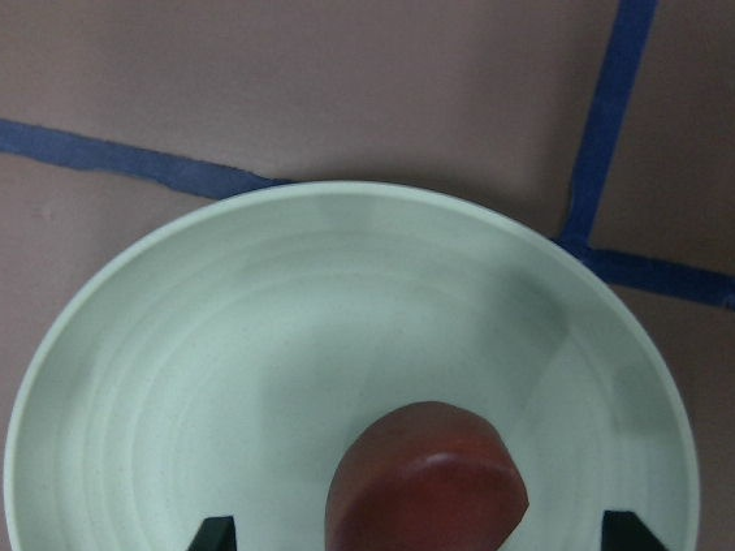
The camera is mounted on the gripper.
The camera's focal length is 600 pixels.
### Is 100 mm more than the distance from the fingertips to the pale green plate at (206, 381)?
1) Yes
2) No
1

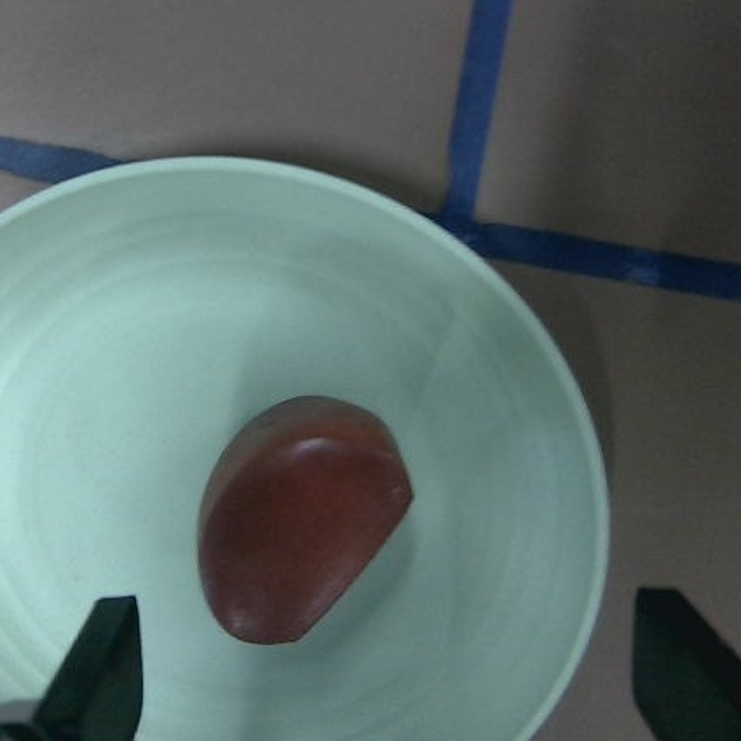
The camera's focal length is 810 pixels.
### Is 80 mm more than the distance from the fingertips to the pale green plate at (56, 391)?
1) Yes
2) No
2

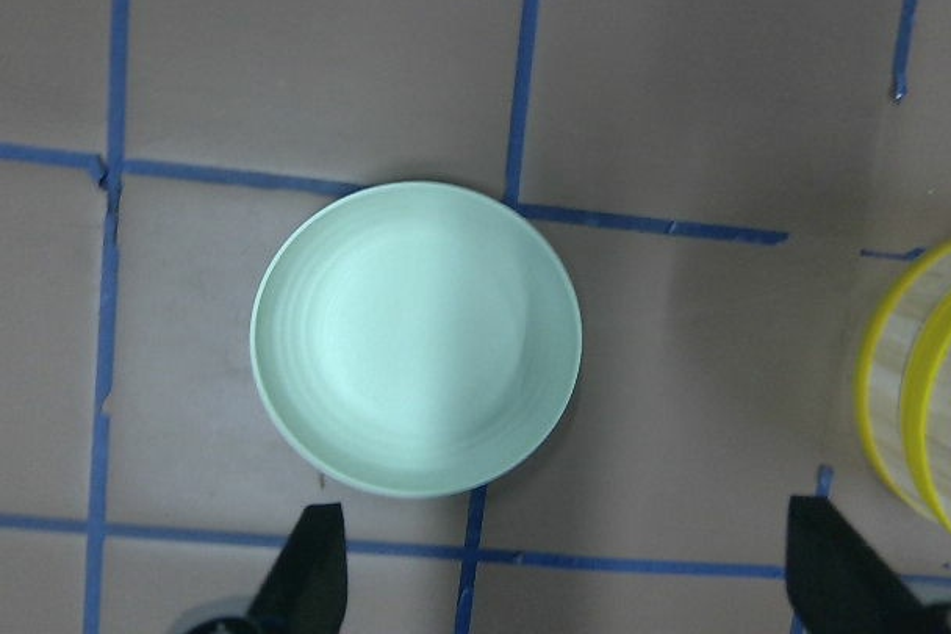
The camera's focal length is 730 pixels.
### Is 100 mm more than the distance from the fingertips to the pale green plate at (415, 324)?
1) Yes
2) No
2

